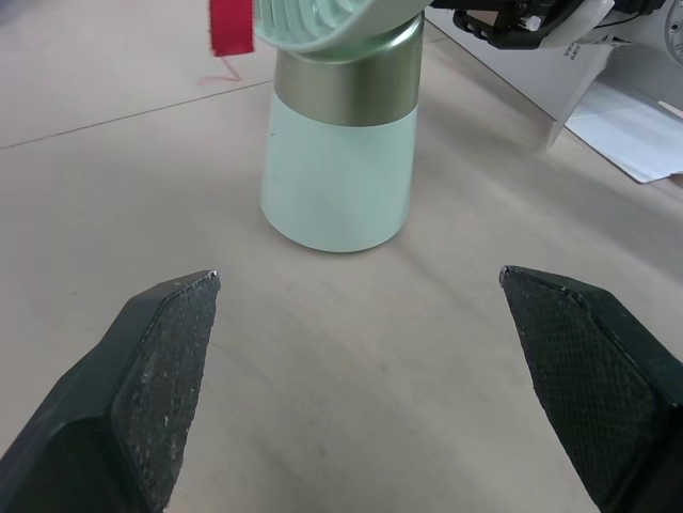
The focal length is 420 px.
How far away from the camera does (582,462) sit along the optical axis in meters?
0.072

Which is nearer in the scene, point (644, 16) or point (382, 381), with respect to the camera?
point (382, 381)

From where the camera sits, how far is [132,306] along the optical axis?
7.1 cm

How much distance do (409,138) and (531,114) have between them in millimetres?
237

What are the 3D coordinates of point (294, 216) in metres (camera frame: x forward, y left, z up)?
(0.213, 0.024, 0.020)

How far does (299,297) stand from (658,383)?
16.0cm

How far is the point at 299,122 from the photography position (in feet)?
0.609

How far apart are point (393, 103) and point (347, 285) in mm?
90

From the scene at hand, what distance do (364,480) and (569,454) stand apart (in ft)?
0.308

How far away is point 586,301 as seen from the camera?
7.3 cm

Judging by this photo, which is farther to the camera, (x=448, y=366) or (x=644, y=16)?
(x=644, y=16)

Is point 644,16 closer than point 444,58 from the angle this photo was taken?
Yes

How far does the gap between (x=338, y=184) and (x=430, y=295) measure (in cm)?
7.4

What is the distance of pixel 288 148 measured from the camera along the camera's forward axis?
196mm

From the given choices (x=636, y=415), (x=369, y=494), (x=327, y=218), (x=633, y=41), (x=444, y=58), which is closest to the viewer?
(x=636, y=415)

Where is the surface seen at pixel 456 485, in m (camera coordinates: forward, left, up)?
(0.153, -0.042, -0.084)

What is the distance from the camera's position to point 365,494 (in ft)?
0.485

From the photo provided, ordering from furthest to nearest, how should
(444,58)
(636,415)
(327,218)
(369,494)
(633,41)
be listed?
(444,58) → (633,41) → (327,218) → (369,494) → (636,415)

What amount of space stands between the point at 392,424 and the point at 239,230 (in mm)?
127

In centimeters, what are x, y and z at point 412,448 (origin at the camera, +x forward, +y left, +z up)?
(16.1, -2.7, -7.4)

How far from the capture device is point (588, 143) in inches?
13.62

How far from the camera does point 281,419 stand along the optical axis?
0.529 ft

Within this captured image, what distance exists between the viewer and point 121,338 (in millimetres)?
64
